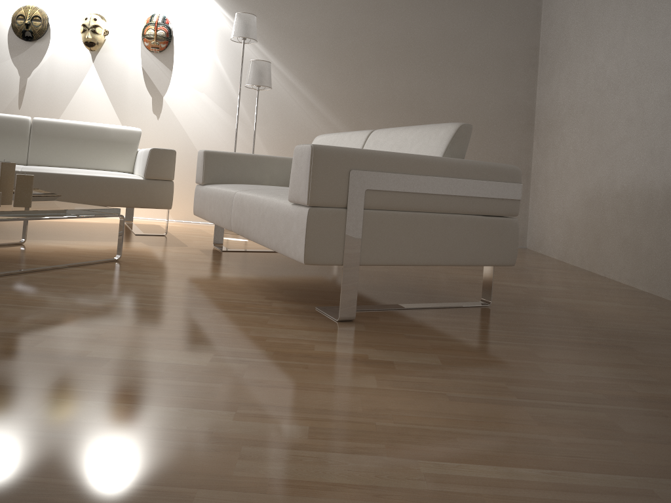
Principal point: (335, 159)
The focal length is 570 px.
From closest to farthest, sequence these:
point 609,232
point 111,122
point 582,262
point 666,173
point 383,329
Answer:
point 383,329
point 666,173
point 609,232
point 582,262
point 111,122

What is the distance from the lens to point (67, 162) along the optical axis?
4006 millimetres

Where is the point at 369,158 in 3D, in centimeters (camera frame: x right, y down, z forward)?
(12, -1, 193)

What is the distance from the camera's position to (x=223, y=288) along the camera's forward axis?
2.28 meters

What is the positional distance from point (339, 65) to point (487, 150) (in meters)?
1.46

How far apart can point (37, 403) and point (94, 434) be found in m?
0.19

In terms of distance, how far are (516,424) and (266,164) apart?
2.46 meters

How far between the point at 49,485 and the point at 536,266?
335 centimetres

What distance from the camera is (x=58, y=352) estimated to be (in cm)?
139

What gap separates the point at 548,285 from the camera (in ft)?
9.80

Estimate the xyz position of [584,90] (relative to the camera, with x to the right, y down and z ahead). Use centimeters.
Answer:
(172, -48, 397)

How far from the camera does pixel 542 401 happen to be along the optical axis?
51.5 inches

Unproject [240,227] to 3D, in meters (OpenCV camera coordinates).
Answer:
(-0.41, 0.29, 2.48)

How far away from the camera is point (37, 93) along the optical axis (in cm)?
490

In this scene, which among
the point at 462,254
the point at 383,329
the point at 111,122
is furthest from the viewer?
the point at 111,122

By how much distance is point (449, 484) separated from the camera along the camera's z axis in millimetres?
911

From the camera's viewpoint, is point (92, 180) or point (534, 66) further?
point (534, 66)

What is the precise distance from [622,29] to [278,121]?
2679 mm

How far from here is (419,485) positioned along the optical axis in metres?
0.90

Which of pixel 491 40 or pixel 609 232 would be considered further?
pixel 491 40

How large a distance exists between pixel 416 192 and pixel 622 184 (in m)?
1.93

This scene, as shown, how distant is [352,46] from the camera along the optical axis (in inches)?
194

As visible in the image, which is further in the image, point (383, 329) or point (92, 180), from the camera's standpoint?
point (92, 180)
